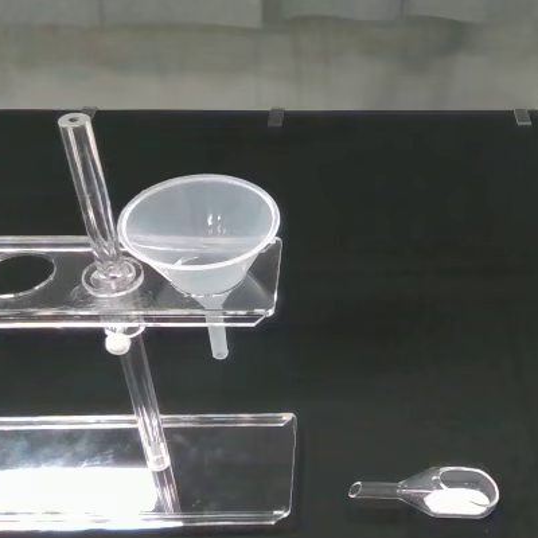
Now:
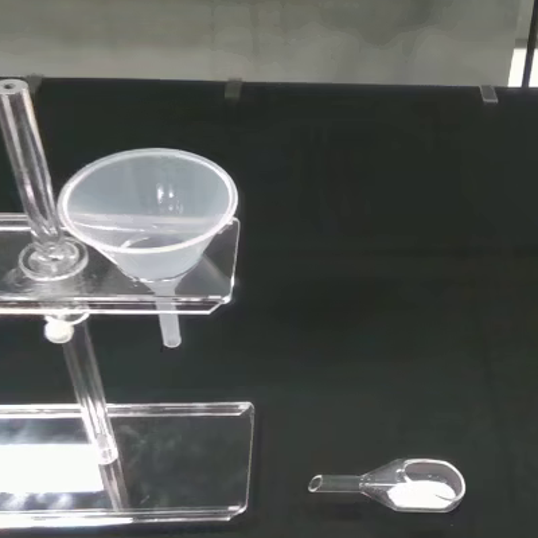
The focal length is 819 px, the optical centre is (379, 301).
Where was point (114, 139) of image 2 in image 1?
[165, 167]
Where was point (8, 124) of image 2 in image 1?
[73, 154]
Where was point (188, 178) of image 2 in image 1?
[235, 201]
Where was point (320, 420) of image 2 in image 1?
[359, 430]
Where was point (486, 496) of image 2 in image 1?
[518, 503]
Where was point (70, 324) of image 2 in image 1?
[128, 337]
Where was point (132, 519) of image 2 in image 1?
[183, 522]
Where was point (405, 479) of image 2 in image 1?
[441, 486]
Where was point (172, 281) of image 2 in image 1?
[220, 296]
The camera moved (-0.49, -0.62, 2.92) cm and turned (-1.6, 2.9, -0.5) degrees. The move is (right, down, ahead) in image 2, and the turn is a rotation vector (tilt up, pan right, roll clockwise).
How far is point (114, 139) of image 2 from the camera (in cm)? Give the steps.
Match in image 1: (165, 167)
Lens distortion: small
Without the rotation = (165, 167) rotated by (1.6, -2.9, 0.5) degrees = (120, 139)
Shift in x = 120 - 114 = 6 px, too small to triangulate
Estimated depth ~ 88.8 cm
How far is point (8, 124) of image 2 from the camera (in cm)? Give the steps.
Match in image 1: (73, 154)
Lens distortion: too large to triangulate
Estimated depth ~ 39.8 cm
